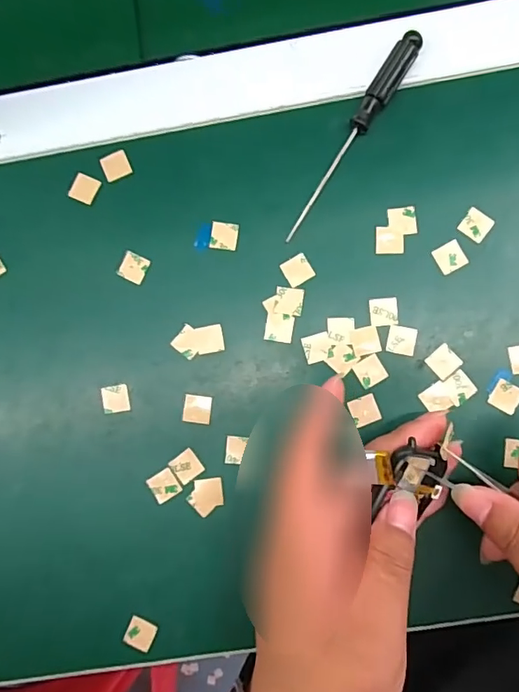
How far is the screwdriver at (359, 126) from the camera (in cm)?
27.7
